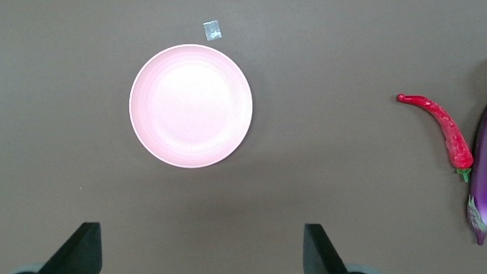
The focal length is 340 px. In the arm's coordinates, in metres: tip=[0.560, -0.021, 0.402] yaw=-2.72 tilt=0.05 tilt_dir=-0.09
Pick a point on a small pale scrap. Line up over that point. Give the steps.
Small pale scrap: pixel (211, 27)
Going straight down, the gripper lands at: (228, 124)
Gap right in the image ≈ -0.025 m
Gap up in the image ≈ 0.157 m
Image right, in the arm's axes = (cos(yaw), sin(yaw)) = (cos(-2.72), sin(-2.72)) = (-0.912, -0.409)
Image up, in the arm's axes = (-sin(yaw), cos(yaw)) = (0.409, -0.912)
Move = gap right × image right + gap up × image up = -0.025 × (-0.912, -0.409) + 0.157 × (0.409, -0.912) = (0.087, -0.133) m
Target = tip + move = (0.560, -0.021) + (0.087, -0.133) = (0.647, -0.154) m
Distance to move = √(0.087² + (-0.133)²) = 0.159 m
Lined up to begin with (within 0.02 m)? 0.159 ≥ 0.02, so no
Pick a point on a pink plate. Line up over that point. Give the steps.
Pink plate: pixel (191, 95)
Going straight down, the gripper lands at: (228, 124)
Gap right in the image ≈ -0.059 m
Gap up in the image ≈ 0.047 m
Image right, in the arm's axes = (cos(yaw), sin(yaw)) = (cos(-2.72), sin(-2.72)) = (-0.912, -0.409)
Image up, in the arm's axes = (-sin(yaw), cos(yaw)) = (0.409, -0.912)
Move = gap right × image right + gap up × image up = -0.059 × (-0.912, -0.409) + 0.047 × (0.409, -0.912) = (0.073, -0.019) m
Target = tip + move = (0.560, -0.021) + (0.073, -0.019) = (0.633, -0.040) m
Distance to move = √(0.073² + (-0.019)²) = 0.075 m
Lined up to begin with (within 0.02 m)? 0.075 ≥ 0.02, so no
